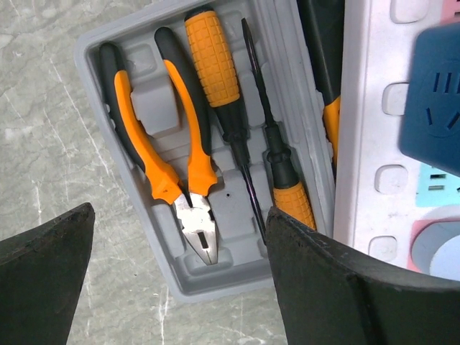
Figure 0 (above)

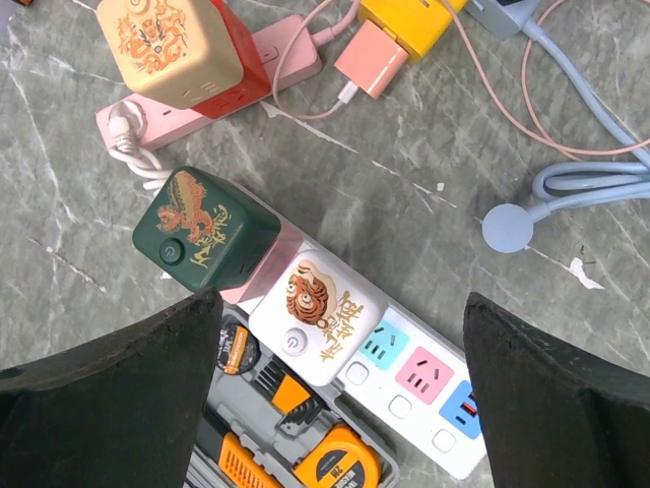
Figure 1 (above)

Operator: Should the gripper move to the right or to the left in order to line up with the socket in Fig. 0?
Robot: right
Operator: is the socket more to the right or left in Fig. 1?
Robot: right
